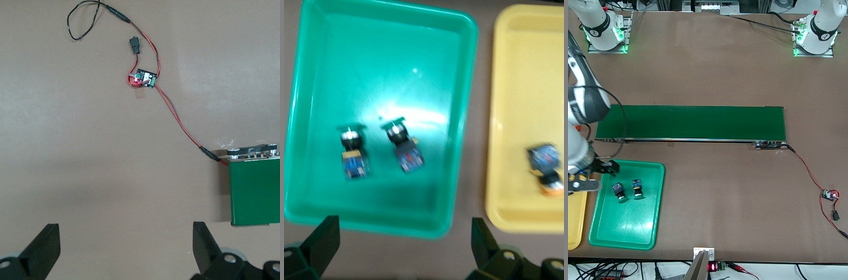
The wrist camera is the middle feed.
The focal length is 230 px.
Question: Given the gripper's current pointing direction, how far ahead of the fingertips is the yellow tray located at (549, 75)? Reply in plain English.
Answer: Something like 21 cm.

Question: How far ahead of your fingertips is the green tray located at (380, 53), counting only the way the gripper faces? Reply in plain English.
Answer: 20 cm in the pointing direction.

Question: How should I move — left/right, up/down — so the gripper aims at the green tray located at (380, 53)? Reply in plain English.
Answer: 5 cm left and 17 cm up, roughly.

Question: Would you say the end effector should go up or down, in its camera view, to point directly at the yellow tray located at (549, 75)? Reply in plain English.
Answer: Up, in the camera frame.

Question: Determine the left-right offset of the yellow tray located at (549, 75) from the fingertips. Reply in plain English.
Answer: Best guess: 22 cm right.

